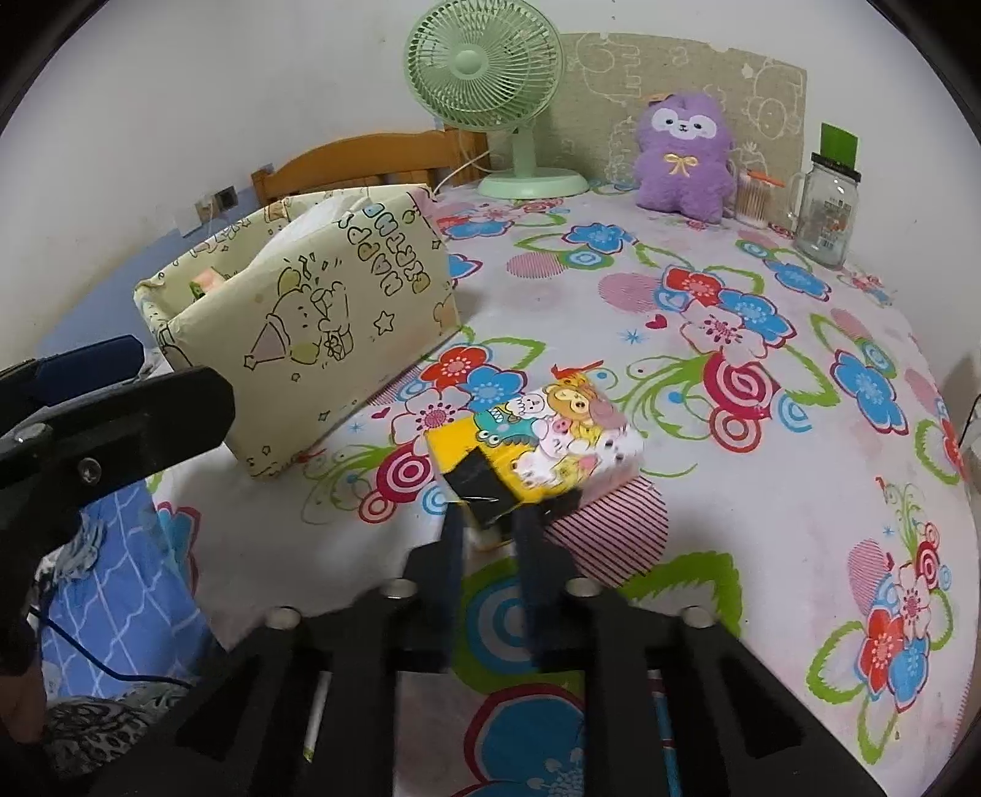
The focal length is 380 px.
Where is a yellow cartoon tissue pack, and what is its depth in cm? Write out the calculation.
Location: (560, 446)
Edge pixels: (514, 396), (566, 514)
Span in the image = sqrt((566 - 514)**2 + (514 - 396)**2) = 129 px
Physical span ~ 5.1 cm
Distance = focal length * physical span / span in the image = 380 * 5.1 / 129 = 15.0 cm
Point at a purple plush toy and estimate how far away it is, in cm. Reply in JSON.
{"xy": [682, 133], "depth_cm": 33.4}
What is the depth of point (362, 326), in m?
0.17
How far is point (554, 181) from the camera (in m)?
0.46
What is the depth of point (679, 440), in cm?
16.1
